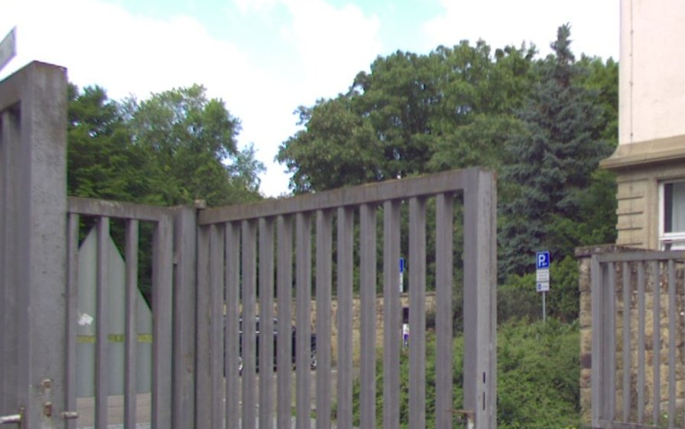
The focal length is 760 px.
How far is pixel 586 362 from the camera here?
11017 mm

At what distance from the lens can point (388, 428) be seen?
10.9m

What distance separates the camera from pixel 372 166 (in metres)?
48.5

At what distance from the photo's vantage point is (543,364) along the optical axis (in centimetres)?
1019

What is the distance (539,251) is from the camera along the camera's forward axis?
2290cm

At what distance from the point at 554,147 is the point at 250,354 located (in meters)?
21.0

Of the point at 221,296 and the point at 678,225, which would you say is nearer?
the point at 221,296

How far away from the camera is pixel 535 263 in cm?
2349

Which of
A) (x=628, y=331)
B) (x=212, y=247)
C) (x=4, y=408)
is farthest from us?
(x=4, y=408)

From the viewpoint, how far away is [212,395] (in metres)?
5.41

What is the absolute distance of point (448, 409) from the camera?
33.8ft

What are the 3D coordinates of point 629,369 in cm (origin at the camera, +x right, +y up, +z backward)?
(364, -190, -917)

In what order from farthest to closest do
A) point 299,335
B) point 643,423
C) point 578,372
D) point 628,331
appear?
1. point 578,372
2. point 628,331
3. point 643,423
4. point 299,335

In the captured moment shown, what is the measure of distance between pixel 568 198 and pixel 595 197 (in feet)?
3.55

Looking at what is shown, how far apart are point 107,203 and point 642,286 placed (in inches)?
1950

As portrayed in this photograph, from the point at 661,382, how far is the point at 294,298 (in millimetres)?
5277

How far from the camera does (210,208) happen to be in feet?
18.8

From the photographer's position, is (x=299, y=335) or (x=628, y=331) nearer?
(x=299, y=335)

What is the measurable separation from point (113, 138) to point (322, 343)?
55.0 metres

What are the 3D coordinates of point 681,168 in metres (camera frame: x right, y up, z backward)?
(7.16, 0.98, -15.42)

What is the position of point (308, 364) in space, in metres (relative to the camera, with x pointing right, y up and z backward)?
(-0.20, -0.89, -4.66)

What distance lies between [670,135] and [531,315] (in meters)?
6.48

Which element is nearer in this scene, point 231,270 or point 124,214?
point 231,270
